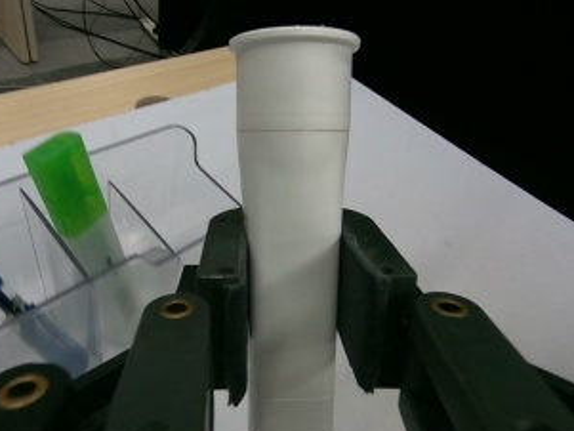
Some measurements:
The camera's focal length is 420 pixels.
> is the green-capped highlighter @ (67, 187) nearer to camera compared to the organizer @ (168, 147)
yes
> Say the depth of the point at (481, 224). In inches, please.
roughly 15.9 in
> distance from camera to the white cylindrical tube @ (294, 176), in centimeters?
roughly 7.3 cm
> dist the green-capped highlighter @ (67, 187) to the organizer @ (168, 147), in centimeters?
roughly 6.6 cm
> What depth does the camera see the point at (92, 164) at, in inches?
roughly 6.8 in
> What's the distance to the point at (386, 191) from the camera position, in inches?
roughly 15.7 in
